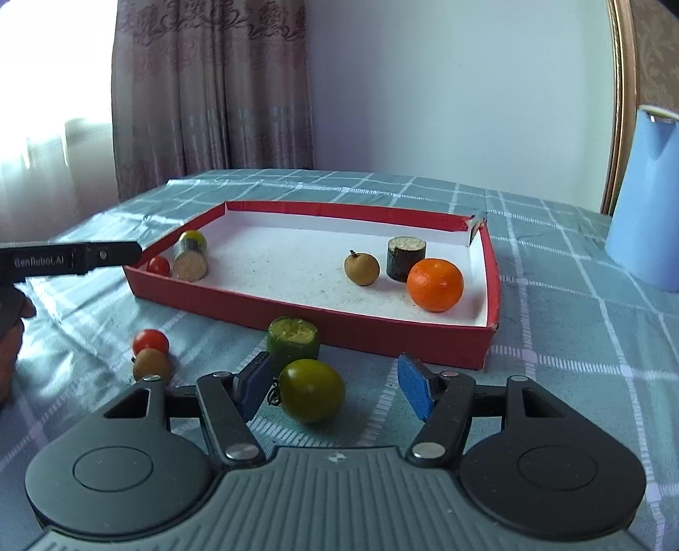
Input: Which is closer: the green tomato seen at (312, 390), the red tomato seen at (151, 341)?
Output: the green tomato
Input: Set the gripper width for the orange seen at (435, 284): how wide is it? No need to be exact.
Output: 44 millimeters
Input: What width must the gripper clear to close on the brown longan seen at (362, 267)? No need to be exact.
Output: 31 millimeters
Input: Tell me how far it is between the green cut cylinder seen at (293, 343) and the brown fruit seen at (152, 365). No need to be exact.
Output: 91 millimeters
Input: What distance separates the brown longan seen at (362, 267) from the camera? No need to be exact.
Output: 260 millimeters
